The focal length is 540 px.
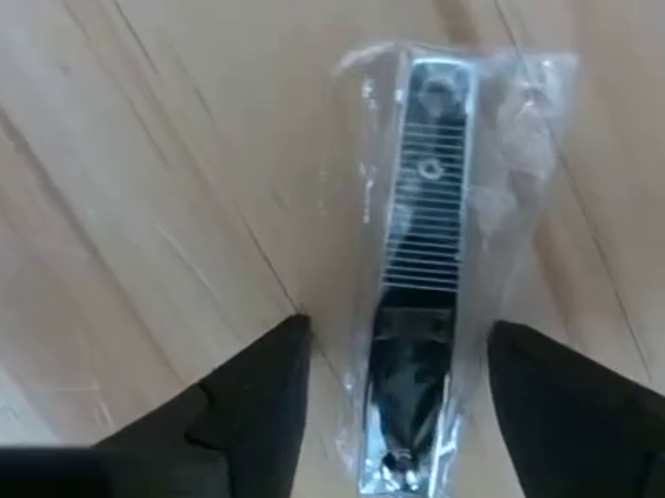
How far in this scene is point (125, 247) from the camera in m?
0.093

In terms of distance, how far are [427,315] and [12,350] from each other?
0.078 meters

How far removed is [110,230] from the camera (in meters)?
0.092

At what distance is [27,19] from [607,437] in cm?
9.8

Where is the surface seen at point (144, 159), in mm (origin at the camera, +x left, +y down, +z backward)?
(30, -14, -87)

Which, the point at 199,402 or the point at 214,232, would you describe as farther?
the point at 214,232

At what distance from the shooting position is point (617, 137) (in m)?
0.079

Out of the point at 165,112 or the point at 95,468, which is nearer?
the point at 95,468

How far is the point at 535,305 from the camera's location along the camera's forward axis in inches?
3.57

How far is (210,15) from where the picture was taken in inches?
3.08

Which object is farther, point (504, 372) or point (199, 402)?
point (504, 372)

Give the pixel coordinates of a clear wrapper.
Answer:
(414,260)

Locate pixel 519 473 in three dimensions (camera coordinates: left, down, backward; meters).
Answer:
(-0.031, 0.038, -0.090)

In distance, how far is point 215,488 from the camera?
5.4cm

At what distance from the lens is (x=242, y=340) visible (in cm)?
9.8

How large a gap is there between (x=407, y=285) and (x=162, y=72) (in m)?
0.050

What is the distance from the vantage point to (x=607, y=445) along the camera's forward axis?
0.065 metres

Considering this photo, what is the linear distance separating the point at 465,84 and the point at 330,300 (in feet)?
0.135
